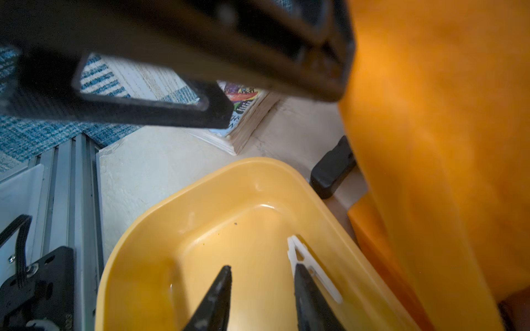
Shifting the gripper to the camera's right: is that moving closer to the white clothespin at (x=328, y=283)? yes
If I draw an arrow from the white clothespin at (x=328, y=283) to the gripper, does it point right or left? left
